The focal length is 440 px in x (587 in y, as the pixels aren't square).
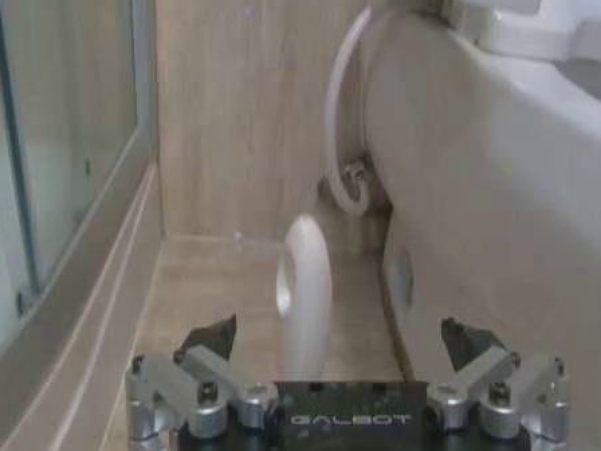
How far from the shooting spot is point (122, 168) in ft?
2.29

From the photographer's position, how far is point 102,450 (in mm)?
562

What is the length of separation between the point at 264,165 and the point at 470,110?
0.47 metres

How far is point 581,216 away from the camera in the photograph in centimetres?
29.5

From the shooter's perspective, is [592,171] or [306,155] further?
[306,155]

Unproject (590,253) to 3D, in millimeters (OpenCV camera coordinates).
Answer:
(201, 14, 291)

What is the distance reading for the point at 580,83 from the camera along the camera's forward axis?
0.44 meters

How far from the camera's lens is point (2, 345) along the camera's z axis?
0.42 metres

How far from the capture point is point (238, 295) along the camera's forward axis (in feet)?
2.54

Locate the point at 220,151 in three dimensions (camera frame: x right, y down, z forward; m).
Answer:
(-0.144, -0.102, 0.789)

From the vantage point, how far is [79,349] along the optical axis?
0.51 m

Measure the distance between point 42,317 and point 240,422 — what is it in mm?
407

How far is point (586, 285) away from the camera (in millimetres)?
296

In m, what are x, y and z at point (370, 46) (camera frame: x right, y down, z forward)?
(0.098, -0.189, 0.595)

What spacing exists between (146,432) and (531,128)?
1.028ft

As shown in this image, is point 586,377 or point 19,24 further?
point 19,24

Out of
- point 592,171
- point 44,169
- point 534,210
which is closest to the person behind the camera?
point 592,171

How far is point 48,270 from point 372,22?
16.55 inches

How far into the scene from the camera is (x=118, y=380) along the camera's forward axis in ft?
2.05

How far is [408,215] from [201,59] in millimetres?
416

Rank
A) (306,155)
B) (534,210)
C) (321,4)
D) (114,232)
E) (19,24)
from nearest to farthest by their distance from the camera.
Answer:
(534,210) → (19,24) → (114,232) → (321,4) → (306,155)

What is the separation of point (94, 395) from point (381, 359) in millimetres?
407

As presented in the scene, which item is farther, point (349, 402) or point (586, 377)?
point (586, 377)
